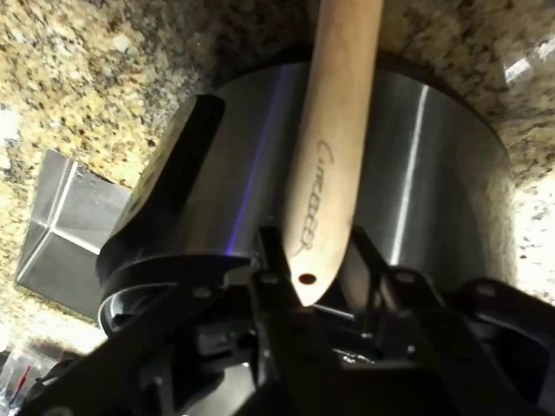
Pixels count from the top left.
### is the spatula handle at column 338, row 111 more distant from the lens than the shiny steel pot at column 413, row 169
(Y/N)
N

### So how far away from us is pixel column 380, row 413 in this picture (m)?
0.084 meters

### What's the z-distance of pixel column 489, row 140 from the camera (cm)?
28.4 centimeters

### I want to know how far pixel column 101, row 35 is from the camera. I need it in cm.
35.1 centimeters

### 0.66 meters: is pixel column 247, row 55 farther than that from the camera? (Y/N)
N

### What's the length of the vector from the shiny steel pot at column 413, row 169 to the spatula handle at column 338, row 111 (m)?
0.103 meters

